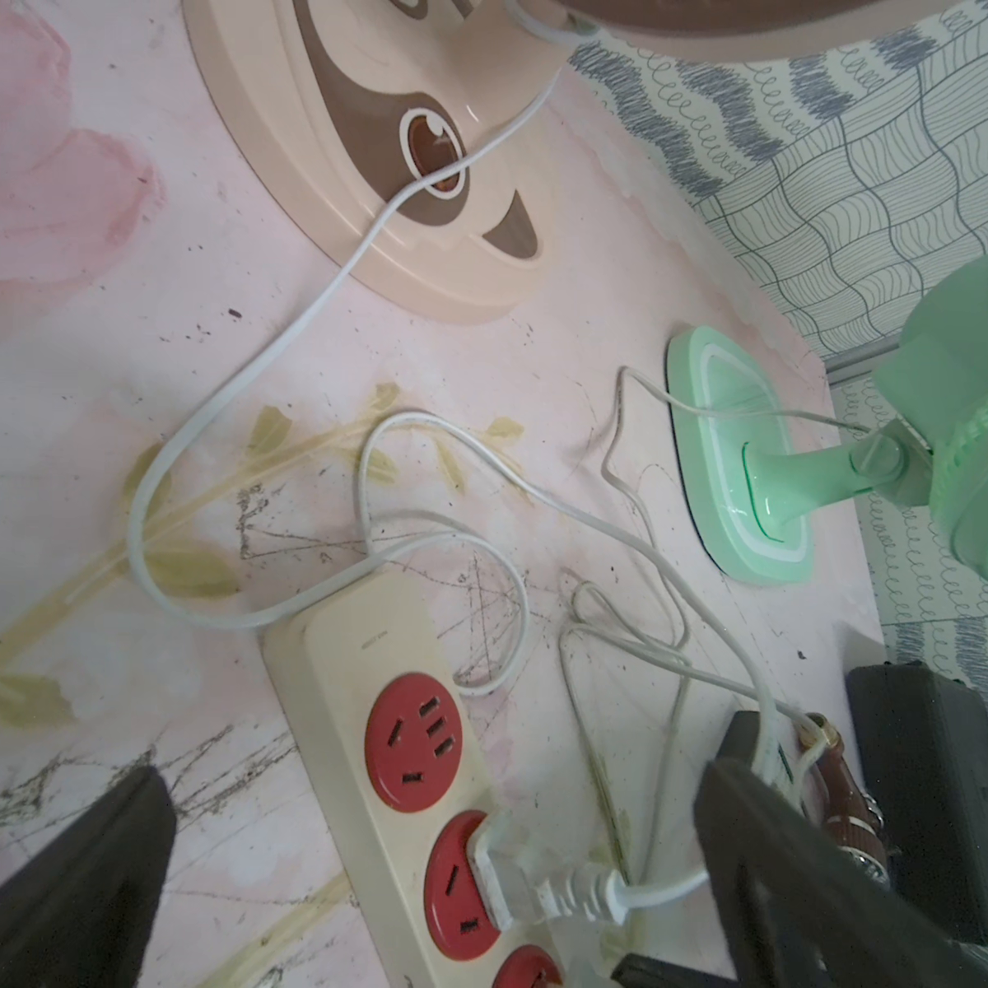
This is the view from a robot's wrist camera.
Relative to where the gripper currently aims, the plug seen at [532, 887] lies three centimetres right and eight centimetres down.
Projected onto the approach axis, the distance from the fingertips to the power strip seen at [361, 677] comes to six centimetres.
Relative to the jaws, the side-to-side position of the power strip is two centimetres left.
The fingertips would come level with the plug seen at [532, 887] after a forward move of three centimetres.
